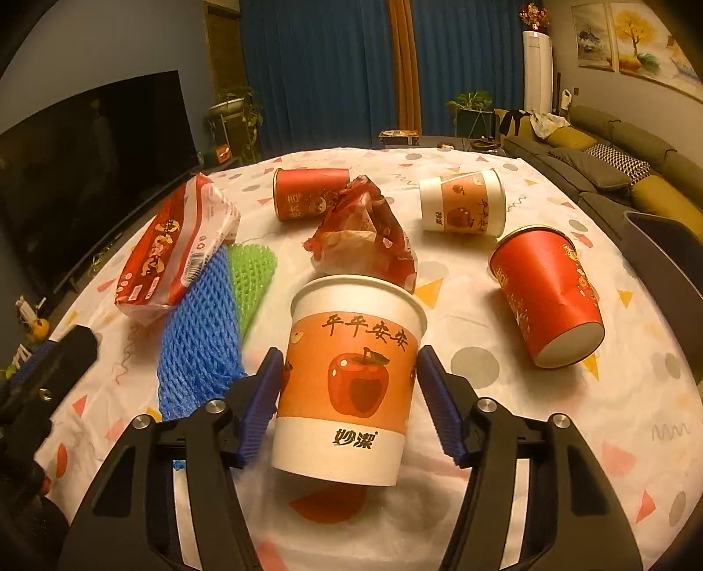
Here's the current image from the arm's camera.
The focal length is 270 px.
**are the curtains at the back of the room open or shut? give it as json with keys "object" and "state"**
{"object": "curtains", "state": "shut"}

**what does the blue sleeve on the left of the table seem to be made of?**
it looks like stretchy foam or plastic netting, like the kind used to protect fruit.

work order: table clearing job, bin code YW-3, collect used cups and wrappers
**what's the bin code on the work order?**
it's YW-3

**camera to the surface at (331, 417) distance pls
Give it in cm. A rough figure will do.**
8 cm.

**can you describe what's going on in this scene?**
a black gripper is holding a cup with an apple printed on it over a table with a patterned cloth. more cups, crinkly red packaging and blue and green netting are spread out on the table. behind it is a living room with a big dark tv on the left, blue curtains at the back and a sofa on the right.

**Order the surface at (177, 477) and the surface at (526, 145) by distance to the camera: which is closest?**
The surface at (177, 477).

